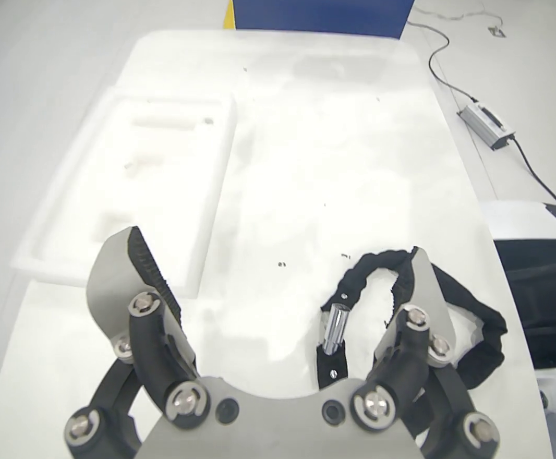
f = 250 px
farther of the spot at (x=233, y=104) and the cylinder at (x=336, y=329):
spot at (x=233, y=104)
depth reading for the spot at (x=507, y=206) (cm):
68
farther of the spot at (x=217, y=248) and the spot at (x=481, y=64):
spot at (x=481, y=64)
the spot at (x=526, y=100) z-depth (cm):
144
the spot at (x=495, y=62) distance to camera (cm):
160
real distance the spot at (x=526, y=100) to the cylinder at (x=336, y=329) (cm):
214
